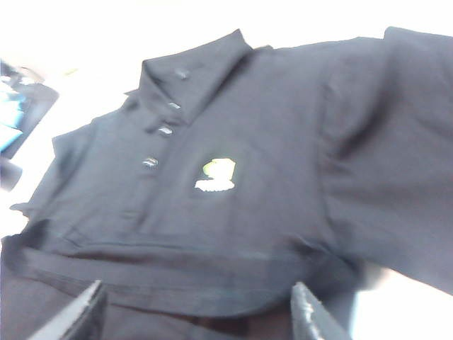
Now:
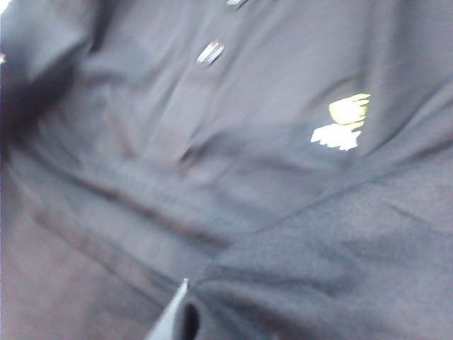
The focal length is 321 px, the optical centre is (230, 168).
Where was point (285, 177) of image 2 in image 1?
[186, 216]
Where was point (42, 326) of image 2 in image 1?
out of view
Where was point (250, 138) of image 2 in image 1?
[171, 201]
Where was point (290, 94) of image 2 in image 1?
[191, 174]
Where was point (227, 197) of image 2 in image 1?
[158, 236]
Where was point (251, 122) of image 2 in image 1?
[172, 193]
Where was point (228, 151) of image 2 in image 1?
[160, 212]
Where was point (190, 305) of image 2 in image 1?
on the gripper
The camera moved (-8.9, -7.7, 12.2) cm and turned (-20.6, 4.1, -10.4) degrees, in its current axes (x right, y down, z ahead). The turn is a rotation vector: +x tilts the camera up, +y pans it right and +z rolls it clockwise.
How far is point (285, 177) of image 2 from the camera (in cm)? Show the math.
Same point in image 1: (186, 216)
Lens distortion: small
Without the rotation = (186, 216) rotated by (20.6, -4.1, 10.4) degrees = (164, 88)
Disparity in x = 164 − 285 = -121 px
Pixels from centre = 164 − 230 = -66 px
Depth = (focal length × move right − pixels from centre × move ahead) / disparity = (321 × (-8.9) − (-66) × 12.2) / (-121) = (-2856.9 − (-805.2)) / (-121) = -2051.7 / (-121) = 17.0 cm
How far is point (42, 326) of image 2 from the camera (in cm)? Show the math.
Same point in image 1: out of view, so can't triangulate
Depth ≈ 20.9 cm
